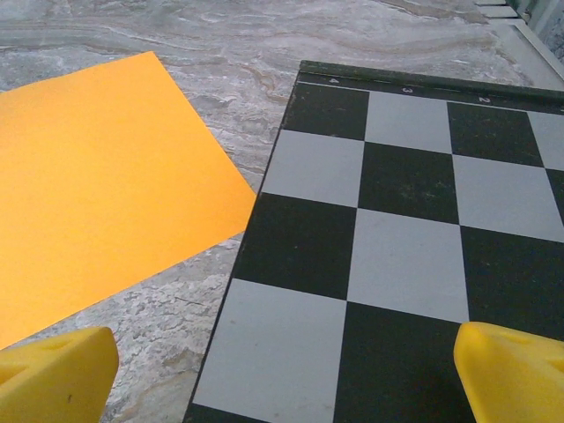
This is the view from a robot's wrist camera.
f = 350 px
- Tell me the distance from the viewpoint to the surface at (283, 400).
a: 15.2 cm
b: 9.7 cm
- b
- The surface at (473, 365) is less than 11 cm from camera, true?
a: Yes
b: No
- a
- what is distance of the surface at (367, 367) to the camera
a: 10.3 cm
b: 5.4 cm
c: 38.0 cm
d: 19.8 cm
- a
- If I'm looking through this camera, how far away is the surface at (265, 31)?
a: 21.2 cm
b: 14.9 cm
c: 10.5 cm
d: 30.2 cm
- d
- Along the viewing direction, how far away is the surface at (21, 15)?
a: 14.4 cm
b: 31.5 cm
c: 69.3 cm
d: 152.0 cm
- b
